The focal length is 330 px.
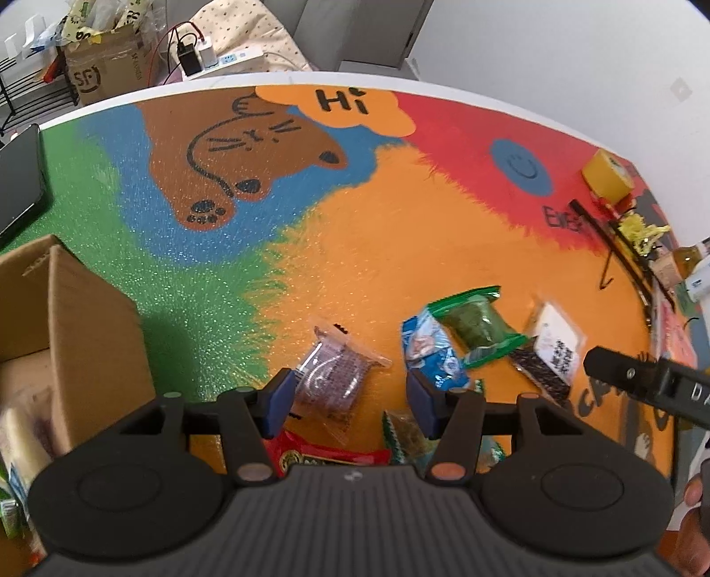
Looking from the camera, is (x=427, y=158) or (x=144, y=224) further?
(x=427, y=158)

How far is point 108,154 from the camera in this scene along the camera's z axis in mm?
218

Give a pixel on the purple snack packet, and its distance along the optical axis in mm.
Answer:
[332, 380], 174 mm

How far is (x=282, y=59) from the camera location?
2.084ft

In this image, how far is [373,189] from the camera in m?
0.262

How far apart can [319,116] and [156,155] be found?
0.513 feet

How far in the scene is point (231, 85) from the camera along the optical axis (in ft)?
0.918

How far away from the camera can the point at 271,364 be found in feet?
0.632

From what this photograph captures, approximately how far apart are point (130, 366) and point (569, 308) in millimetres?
348

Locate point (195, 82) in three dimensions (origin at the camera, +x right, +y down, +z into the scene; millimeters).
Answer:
(-168, -232, 273)

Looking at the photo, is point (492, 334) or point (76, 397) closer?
point (76, 397)

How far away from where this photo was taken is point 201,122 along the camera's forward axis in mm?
252

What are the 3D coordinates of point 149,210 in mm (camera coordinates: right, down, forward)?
(-152, -65, 209)

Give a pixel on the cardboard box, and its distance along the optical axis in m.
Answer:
(84,320), 0.095 m

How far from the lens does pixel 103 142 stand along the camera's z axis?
221mm

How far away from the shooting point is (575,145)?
42.6 cm

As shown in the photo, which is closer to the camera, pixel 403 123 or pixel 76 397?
pixel 76 397

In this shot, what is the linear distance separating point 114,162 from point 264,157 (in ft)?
0.457

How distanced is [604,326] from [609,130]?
73.7 cm
